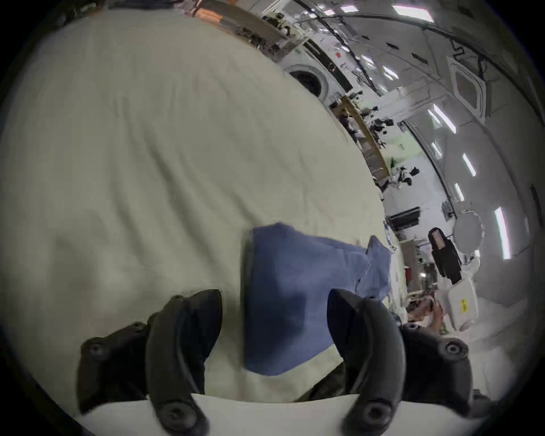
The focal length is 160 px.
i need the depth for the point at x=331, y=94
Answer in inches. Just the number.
41.4
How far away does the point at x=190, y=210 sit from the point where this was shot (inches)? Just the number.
4.2
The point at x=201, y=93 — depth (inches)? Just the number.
6.0
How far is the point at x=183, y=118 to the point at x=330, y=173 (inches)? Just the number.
12.2
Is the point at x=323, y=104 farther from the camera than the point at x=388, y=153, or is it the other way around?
point at x=388, y=153
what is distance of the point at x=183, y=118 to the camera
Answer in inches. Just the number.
4.9
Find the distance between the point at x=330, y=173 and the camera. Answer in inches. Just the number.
13.5
